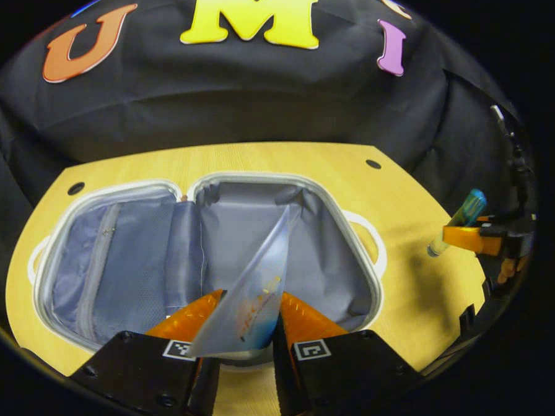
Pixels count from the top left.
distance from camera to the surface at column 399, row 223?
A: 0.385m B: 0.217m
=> A
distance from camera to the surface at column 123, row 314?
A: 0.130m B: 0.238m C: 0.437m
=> A
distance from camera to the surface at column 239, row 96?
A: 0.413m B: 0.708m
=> A
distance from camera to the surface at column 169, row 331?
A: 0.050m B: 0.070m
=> B
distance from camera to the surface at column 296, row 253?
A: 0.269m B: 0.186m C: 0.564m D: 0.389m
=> A
